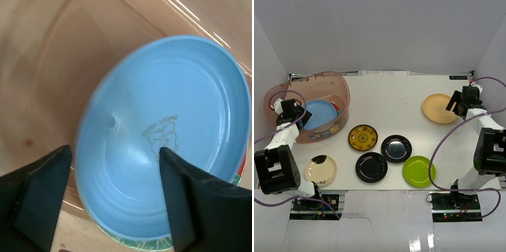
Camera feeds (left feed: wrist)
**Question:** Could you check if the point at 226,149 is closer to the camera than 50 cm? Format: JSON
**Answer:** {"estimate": true}

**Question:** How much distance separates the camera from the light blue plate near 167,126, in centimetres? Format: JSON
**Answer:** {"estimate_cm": 22.3}

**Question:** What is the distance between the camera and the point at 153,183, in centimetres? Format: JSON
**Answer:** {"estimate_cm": 22.2}

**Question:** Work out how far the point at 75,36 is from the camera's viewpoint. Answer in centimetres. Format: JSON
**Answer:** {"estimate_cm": 20.4}

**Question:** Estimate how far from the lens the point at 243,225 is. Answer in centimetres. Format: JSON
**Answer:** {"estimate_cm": 5.0}

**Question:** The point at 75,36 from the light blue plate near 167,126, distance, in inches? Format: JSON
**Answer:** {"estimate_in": 5.2}

